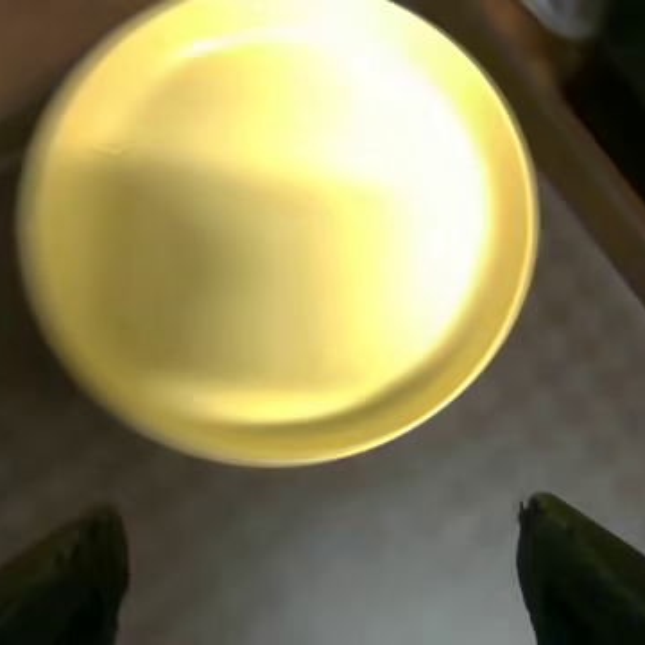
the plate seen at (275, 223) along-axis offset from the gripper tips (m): 0.151
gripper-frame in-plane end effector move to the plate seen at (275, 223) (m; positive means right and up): -0.014, 0.007
